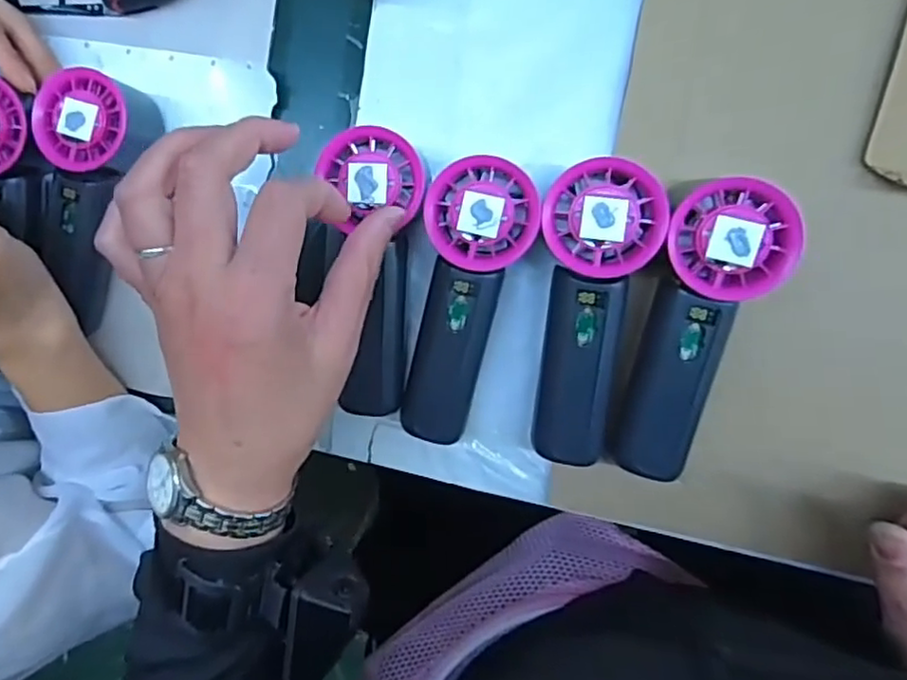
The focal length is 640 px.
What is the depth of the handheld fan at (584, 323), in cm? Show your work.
Edge pixels: (624, 158), (537, 453)
Actual size ≈ 16.0 cm
Size in the image = √((624 - 537)² + (453 - 158)²) = 308 px
Distance = focal length · actual size / size in the image = 640 · 16.0 / 308 = 33.2 cm
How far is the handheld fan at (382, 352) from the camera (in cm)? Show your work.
Edge pixels: (364, 126), (395, 412)
Actual size ≈ 15.6 cm
Size in the image = √((395 - 364)² + (412 - 126)²) = 288 px
Distance = focal length · actual size / size in the image = 640 · 15.6 / 288 = 34.7 cm
